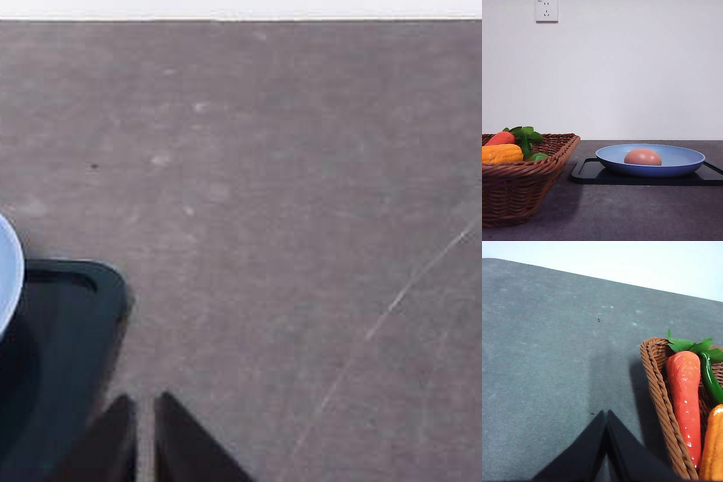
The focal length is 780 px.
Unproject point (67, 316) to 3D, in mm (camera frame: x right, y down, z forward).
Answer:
(-76, 33, 337)

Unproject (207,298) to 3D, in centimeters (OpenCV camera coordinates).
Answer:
(-1.5, 2.6, 35.9)

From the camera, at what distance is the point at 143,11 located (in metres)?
0.70

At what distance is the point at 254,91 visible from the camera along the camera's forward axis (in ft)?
1.86

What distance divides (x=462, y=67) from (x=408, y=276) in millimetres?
282

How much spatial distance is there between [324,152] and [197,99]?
113 mm

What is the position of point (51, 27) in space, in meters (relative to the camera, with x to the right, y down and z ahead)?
(-0.170, -0.193, 0.691)

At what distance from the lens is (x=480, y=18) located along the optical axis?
0.70 meters

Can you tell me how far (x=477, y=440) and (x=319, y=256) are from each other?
12.3 centimetres

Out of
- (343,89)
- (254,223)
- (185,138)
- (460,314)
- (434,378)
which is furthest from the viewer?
(343,89)

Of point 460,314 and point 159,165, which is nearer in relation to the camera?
point 460,314

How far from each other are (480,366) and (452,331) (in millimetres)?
22

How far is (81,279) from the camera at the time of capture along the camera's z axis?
14.07 inches

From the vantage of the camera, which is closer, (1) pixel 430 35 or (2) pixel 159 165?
(2) pixel 159 165

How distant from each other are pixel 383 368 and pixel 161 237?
0.440 ft

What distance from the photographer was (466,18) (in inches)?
27.52

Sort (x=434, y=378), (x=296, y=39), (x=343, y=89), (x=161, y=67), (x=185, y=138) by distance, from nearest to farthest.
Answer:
1. (x=434, y=378)
2. (x=185, y=138)
3. (x=343, y=89)
4. (x=161, y=67)
5. (x=296, y=39)

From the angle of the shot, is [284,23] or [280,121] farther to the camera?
[284,23]

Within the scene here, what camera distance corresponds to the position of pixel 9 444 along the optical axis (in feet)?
0.90

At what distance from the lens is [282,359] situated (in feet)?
1.07

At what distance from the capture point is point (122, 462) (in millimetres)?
98

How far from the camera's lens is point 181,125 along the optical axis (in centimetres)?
51.4

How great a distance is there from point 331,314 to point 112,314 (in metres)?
0.10
